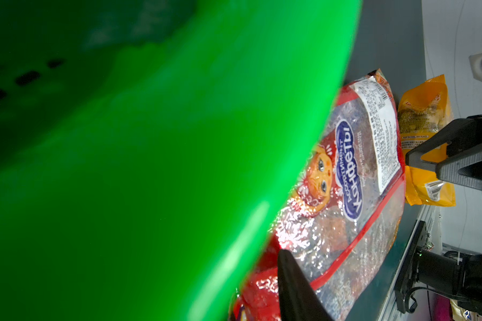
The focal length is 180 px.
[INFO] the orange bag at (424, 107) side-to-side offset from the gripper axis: Right 25.4cm
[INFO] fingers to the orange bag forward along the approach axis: 20.9cm
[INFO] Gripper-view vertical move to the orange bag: Up
